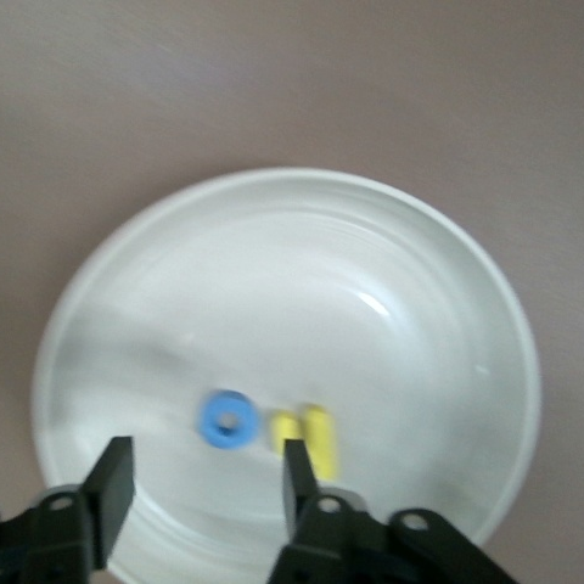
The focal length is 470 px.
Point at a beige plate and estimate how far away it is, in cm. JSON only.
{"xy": [287, 245], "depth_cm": 19.0}
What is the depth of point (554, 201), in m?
0.20
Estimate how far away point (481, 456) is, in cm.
20.0
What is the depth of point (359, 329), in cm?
20.0
